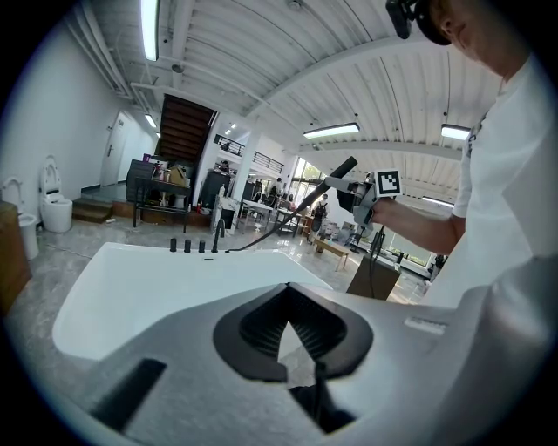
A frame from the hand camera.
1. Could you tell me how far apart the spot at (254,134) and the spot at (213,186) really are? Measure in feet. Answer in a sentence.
Taking depth into account, the spot at (254,134) and the spot at (213,186) are 5.4 feet apart.
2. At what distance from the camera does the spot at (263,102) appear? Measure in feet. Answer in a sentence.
The distance between the lens and the spot at (263,102) is 6.0 feet.
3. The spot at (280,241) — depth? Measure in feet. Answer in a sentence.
The distance between the lens and the spot at (280,241) is 11.7 feet.
